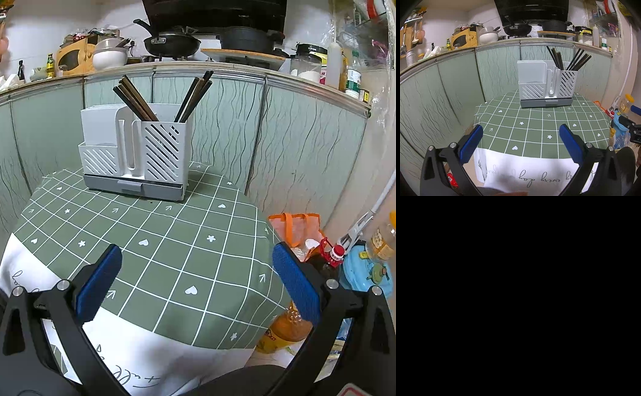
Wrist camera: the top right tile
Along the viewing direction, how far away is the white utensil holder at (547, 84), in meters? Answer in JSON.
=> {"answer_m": 0.344}
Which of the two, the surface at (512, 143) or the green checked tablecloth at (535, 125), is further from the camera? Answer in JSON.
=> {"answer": "green checked tablecloth at (535, 125)"}
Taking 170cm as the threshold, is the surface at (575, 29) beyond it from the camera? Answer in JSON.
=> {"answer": false}
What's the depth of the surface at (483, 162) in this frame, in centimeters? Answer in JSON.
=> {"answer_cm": 20.2}
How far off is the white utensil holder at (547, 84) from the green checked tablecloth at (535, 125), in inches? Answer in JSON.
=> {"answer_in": 6.3}
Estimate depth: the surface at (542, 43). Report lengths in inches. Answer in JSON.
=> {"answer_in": 24.4}
